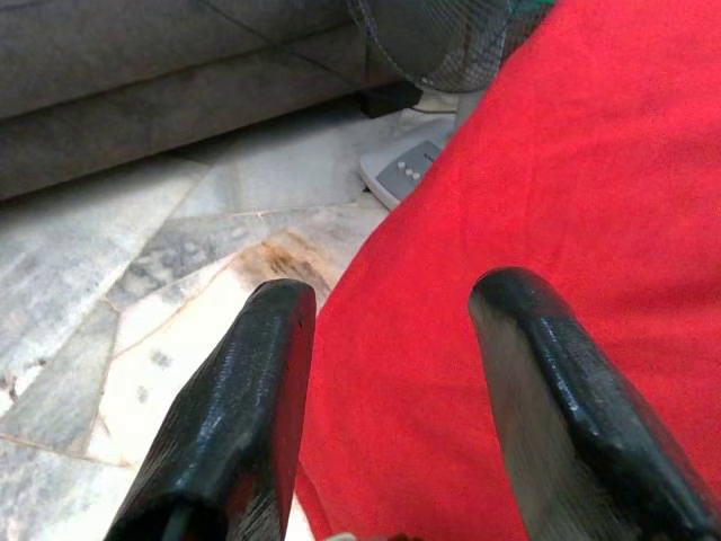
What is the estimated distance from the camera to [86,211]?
0.767 metres

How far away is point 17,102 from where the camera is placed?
56.1 cm

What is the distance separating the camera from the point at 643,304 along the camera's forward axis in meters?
0.239

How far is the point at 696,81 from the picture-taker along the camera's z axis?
24.0cm

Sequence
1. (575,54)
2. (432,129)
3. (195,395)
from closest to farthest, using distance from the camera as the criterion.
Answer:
1. (195,395)
2. (575,54)
3. (432,129)

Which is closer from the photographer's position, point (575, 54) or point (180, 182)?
point (575, 54)

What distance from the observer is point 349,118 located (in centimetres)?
90.4

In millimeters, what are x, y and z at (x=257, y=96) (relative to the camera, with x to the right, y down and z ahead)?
(-176, -287, 741)

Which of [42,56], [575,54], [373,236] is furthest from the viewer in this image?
[42,56]

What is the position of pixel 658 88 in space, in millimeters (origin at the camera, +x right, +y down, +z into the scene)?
(162, -102, 251)

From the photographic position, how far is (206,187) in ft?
2.616

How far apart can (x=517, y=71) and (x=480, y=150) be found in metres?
0.058

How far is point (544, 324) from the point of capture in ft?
0.244

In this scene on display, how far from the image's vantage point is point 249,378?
6.2 cm

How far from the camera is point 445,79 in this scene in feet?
1.701

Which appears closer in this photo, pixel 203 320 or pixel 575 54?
pixel 575 54

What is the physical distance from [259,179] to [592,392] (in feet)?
2.614

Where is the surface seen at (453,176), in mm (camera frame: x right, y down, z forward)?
(65, -71, 337)

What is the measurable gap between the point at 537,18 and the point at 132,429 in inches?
24.99

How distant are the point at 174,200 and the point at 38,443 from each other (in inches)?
16.16

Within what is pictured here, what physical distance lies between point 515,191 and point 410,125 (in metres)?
0.637

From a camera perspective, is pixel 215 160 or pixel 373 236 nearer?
pixel 373 236

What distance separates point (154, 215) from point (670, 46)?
72.8 centimetres
